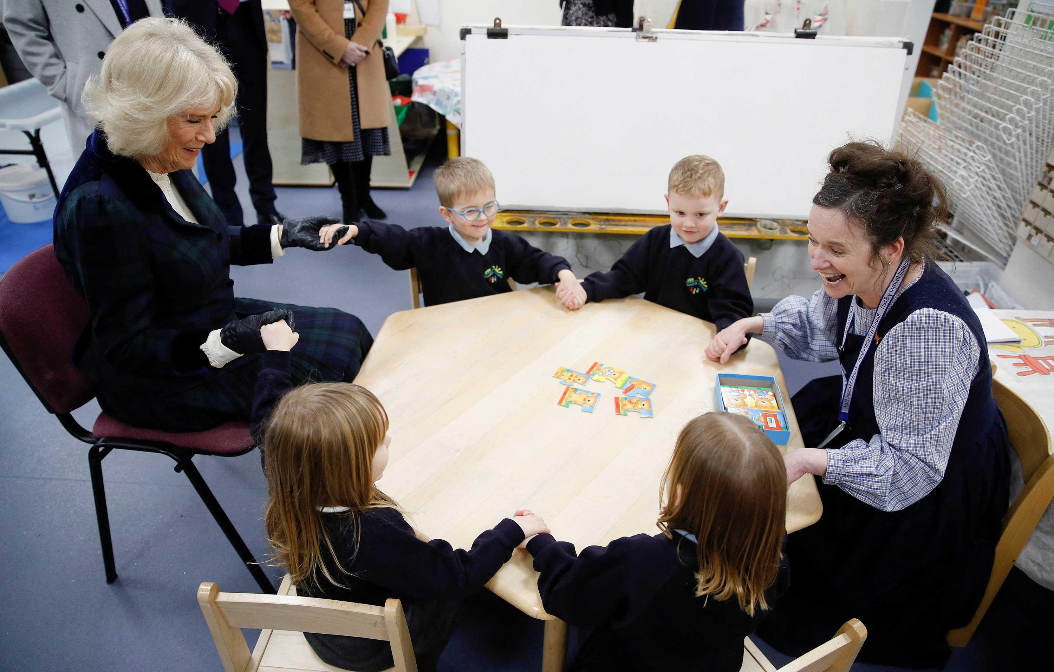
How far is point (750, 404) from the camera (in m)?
1.603
